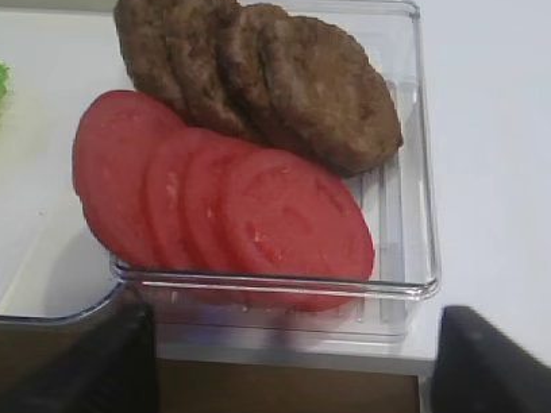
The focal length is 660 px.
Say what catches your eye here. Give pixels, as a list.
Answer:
- clear bin (417, 185)

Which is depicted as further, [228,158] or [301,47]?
[301,47]

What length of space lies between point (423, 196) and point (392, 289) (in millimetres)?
101

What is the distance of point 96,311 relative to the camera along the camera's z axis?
283mm

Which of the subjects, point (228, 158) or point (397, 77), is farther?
point (397, 77)

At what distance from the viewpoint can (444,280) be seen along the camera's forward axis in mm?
316

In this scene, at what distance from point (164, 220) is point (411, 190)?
14.0 centimetres

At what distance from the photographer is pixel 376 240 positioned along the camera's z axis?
1.077ft

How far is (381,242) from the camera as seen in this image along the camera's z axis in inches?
12.90

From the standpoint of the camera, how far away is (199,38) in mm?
323

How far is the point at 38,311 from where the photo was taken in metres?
0.306

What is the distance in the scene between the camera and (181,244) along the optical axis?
27.7 cm

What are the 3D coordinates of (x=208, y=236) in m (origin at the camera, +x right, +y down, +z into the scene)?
(-0.028, 0.013, 0.279)

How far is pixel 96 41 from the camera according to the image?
1.406 feet

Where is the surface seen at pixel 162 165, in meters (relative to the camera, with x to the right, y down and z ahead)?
(-0.049, -0.018, 0.291)

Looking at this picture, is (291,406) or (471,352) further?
(291,406)

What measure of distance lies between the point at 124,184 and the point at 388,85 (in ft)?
0.631

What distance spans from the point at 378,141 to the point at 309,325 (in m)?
0.105
